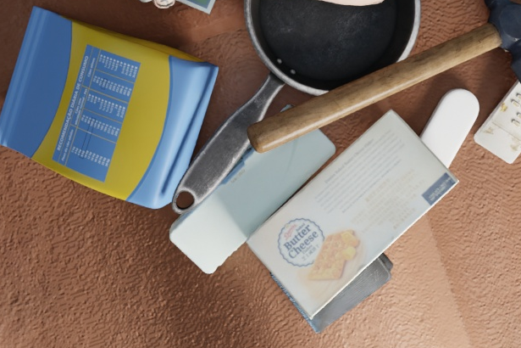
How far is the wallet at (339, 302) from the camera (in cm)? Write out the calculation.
Edge pixels: (277, 284), (392, 262)
True span ≈ 13.0 cm
Span in pixels = √((392 − 277)² + (284 − 262)²) = 117 px
Focal length ≈ 780 px
Depth = focal length × true span ÷ span in pixels = 780 × 13.0 ÷ 117 = 86.7 cm
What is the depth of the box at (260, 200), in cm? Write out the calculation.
Edge pixels: (187, 257), (318, 130)
True span ≈ 19.8 cm
Span in pixels = √((318 − 187)² + (257 − 130)²) = 182 px
Depth = focal length × true span ÷ span in pixels = 780 × 19.8 ÷ 182 = 84.9 cm
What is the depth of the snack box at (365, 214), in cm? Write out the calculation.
Edge pixels: (279, 284), (427, 146)
True span ≈ 21.2 cm
Span in pixels = √((427 − 279)² + (284 − 146)²) = 202 px
Depth = focal length × true span ÷ span in pixels = 780 × 21.2 ÷ 202 = 81.9 cm
